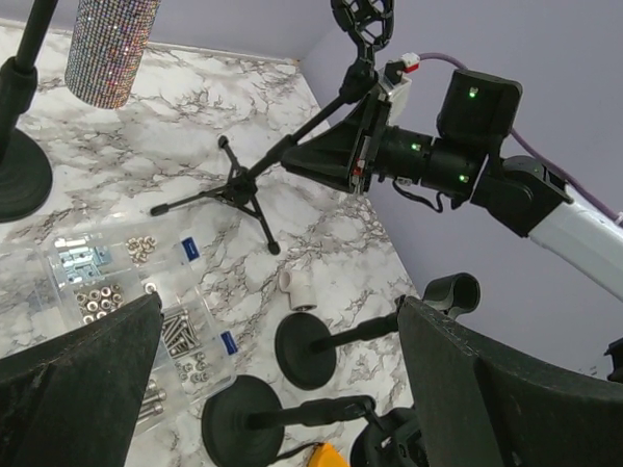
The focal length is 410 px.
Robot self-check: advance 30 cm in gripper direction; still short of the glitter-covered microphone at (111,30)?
No
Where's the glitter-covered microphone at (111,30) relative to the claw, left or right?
left
